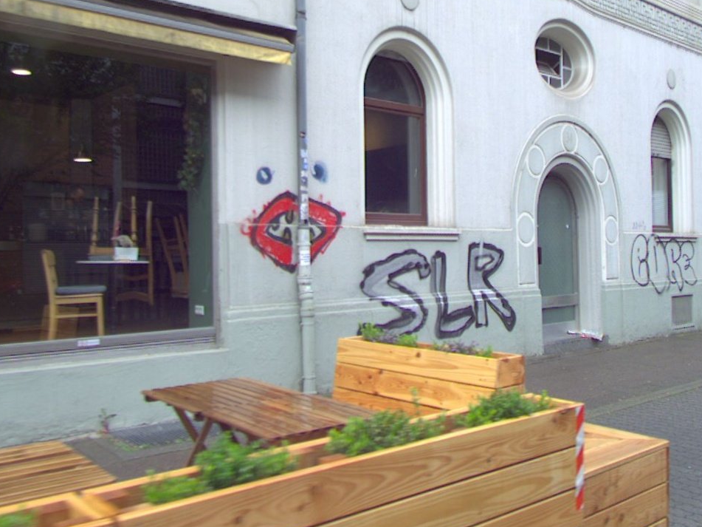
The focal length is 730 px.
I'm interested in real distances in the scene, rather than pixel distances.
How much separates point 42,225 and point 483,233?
5.22 meters

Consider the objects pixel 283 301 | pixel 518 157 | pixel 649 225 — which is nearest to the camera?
pixel 283 301

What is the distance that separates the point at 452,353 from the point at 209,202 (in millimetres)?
3332

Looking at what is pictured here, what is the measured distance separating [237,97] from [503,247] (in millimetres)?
3960

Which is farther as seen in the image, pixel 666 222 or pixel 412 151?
pixel 666 222

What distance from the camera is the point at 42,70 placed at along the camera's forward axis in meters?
10.4

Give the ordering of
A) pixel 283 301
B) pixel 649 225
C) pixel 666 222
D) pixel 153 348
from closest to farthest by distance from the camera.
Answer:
pixel 153 348
pixel 283 301
pixel 649 225
pixel 666 222

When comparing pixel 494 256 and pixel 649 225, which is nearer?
pixel 494 256

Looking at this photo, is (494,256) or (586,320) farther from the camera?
(586,320)

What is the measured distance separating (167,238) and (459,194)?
3.37 metres

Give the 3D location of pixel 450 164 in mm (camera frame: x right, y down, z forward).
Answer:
(1167, -1118, 8572)

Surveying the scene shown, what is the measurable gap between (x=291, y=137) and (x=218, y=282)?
1534 millimetres

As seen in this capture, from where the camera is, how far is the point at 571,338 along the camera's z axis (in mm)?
9928

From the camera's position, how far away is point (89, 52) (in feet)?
20.5

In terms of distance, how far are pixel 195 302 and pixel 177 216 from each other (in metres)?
1.05

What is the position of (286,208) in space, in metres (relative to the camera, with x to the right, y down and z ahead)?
(-0.61, -0.50, 6.94)

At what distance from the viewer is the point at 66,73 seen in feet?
35.2

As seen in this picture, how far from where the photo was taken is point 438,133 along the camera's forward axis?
853 cm

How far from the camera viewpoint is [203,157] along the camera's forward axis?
21.8ft

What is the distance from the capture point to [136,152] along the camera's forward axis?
33.0 ft

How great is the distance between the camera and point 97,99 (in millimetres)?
10721

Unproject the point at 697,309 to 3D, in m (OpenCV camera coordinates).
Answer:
(5.77, 0.72, 12.37)

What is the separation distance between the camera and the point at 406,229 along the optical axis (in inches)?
311
